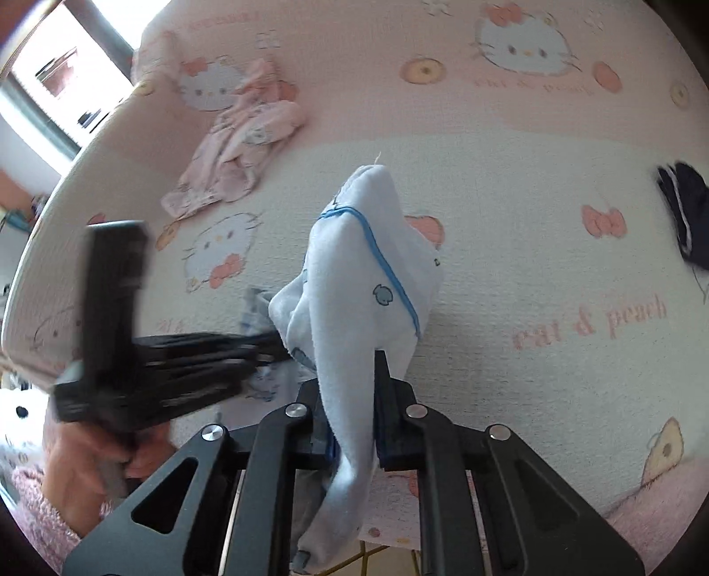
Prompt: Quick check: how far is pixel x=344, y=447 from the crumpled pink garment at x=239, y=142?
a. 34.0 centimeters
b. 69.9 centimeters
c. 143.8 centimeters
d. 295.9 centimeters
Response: a

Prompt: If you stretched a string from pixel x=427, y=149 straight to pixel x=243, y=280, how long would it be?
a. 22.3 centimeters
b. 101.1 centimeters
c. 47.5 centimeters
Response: a

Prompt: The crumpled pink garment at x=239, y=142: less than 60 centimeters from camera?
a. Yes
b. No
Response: a

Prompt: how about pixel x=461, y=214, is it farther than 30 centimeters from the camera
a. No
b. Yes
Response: a

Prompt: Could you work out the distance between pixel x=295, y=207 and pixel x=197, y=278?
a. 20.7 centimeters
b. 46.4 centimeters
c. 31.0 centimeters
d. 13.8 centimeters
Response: d

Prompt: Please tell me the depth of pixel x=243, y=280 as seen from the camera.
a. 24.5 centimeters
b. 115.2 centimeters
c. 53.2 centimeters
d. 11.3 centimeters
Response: a

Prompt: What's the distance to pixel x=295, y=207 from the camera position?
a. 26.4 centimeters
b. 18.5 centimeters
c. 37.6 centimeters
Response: a

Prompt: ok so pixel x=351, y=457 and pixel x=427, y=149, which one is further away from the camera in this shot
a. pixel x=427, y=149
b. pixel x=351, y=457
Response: a

